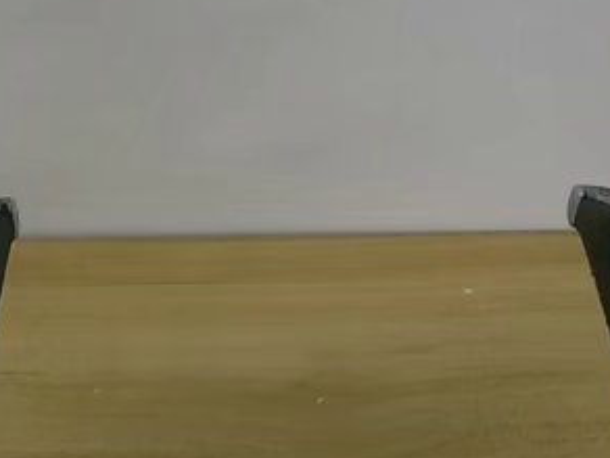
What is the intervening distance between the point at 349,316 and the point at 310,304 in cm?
1.3

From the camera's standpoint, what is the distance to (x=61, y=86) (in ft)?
0.805

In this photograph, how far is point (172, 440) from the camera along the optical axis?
0.225 m

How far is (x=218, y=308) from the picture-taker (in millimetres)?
258

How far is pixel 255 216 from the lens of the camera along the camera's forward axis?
30.2 cm

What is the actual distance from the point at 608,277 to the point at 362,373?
0.158 metres

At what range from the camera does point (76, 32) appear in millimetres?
232

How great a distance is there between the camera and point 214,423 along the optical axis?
23.1 centimetres

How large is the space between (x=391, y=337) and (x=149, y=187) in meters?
0.095

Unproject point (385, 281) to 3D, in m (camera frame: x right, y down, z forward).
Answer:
(0.026, 0.017, 0.277)

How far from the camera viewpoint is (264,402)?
23.9cm

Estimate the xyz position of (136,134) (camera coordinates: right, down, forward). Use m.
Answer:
(-0.055, -0.031, 0.265)

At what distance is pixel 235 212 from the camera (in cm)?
29.9

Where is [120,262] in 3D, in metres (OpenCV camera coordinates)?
(-0.059, 0.011, 0.262)

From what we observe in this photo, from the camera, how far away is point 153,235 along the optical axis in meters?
0.300
